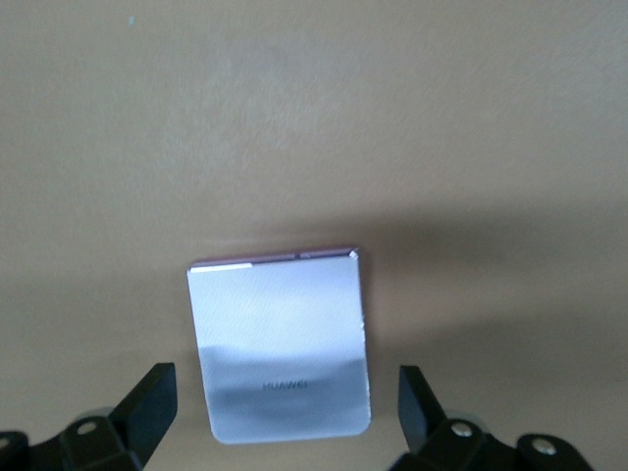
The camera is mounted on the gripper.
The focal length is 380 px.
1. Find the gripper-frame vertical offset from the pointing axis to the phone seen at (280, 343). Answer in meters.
0.013 m up.
